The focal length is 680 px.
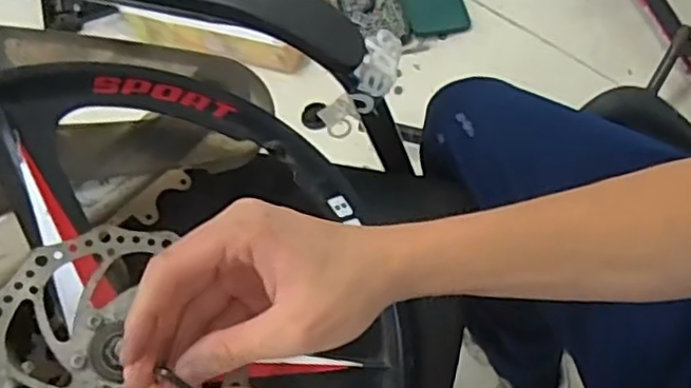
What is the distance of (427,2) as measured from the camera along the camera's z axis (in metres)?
1.358

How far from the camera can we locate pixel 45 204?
0.471 meters

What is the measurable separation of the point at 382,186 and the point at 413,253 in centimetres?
29.6

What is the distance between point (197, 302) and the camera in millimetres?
350

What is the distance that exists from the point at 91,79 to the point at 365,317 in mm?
286

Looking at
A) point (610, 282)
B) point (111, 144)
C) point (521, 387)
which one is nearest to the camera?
point (610, 282)

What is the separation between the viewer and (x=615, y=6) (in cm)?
133.4

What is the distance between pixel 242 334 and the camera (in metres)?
0.319

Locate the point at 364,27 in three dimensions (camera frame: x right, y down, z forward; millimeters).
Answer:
(42, -324, 1352)

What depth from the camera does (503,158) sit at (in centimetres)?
58.6

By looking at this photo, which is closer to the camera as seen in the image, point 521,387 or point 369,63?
point 369,63

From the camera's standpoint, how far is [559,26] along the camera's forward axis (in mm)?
1312

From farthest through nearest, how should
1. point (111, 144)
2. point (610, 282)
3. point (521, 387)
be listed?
1. point (521, 387)
2. point (111, 144)
3. point (610, 282)

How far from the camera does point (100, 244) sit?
0.433m

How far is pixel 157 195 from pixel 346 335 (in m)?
0.384

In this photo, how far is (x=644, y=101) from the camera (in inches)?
43.05

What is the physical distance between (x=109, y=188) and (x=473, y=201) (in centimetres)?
30.0

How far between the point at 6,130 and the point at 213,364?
257mm

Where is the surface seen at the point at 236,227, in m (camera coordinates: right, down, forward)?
(-0.049, 0.016, 0.320)

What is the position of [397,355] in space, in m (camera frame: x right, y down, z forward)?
(0.042, 0.126, 0.522)

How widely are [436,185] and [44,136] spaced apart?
0.318m

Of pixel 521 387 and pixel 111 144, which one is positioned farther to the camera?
pixel 521 387
